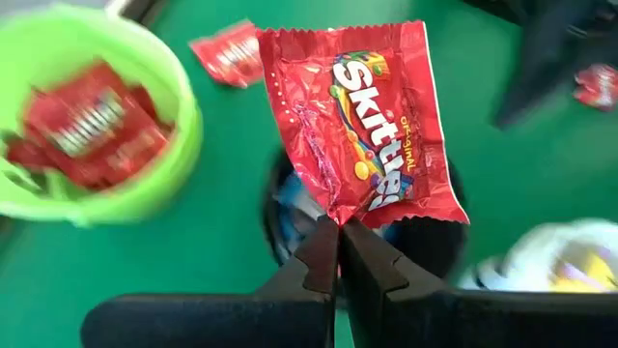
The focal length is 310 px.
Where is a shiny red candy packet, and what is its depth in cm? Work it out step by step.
Position in the image: (351, 87)
Edges: (339, 29), (383, 224)
Apparent size = √((383 - 339)² + (224 - 29)²) = 200 px
Real size ≈ 7.0 cm
Depth = focal length × real size / apparent size = 310 × 7.0 / 200 = 10.8 cm
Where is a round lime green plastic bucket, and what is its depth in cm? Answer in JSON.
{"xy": [54, 39], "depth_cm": 22.6}
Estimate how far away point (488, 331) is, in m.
0.04
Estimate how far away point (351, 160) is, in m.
0.10
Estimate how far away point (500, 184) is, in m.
0.39
